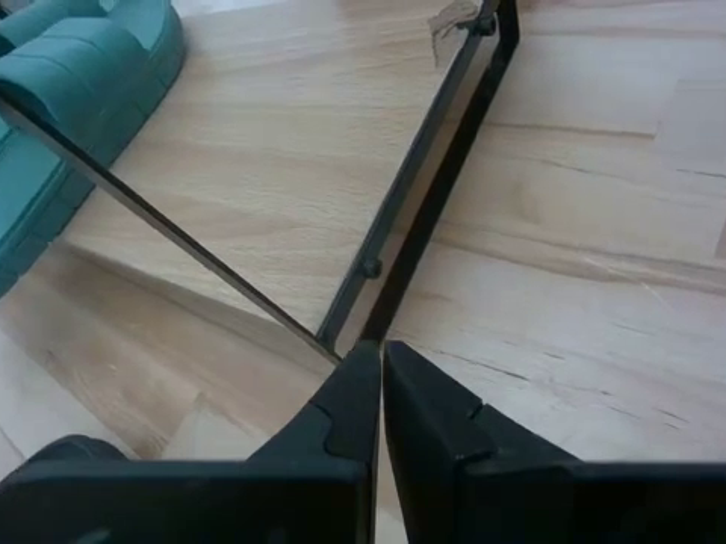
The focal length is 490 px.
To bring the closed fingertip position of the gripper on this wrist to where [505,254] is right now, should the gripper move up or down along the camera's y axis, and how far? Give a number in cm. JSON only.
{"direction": "up", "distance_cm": 2.7}

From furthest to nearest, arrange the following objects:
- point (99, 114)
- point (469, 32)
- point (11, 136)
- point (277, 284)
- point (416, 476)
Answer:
point (11, 136)
point (99, 114)
point (469, 32)
point (277, 284)
point (416, 476)

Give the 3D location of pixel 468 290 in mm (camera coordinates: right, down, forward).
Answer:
(44, 8, 214)

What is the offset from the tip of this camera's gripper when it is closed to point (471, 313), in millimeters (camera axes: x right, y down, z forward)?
(41, -2, 99)

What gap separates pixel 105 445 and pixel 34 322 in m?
0.158

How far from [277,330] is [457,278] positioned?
0.302 feet

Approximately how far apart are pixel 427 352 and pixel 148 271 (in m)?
0.143

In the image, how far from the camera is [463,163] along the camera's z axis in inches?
9.74

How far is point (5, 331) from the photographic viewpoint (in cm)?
35.2

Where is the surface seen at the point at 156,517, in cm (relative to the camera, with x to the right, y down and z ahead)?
(-1.5, 1.8, 3.5)

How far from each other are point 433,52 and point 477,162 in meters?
0.056

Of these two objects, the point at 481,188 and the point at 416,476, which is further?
the point at 481,188

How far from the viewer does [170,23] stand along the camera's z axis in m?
0.325

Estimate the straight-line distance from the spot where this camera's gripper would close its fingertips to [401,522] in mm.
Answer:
102

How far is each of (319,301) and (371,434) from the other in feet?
0.410

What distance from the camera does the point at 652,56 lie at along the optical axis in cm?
23.1

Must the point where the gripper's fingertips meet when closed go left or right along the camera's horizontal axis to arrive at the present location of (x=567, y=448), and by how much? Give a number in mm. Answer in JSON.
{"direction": "right", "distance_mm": 66}

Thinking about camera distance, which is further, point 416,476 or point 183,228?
point 183,228

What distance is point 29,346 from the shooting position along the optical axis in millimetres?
329

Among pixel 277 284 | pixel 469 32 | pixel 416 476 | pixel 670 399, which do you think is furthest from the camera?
pixel 469 32

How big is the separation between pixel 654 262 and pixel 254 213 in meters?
0.165

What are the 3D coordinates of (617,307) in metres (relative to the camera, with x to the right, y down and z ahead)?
(0.093, 0.013, 0.186)

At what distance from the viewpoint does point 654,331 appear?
0.583 feet

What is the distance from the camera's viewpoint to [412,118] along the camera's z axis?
216mm

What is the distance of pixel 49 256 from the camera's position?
37.5cm

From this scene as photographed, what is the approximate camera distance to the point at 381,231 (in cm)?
19.6

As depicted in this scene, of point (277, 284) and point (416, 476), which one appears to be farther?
point (277, 284)
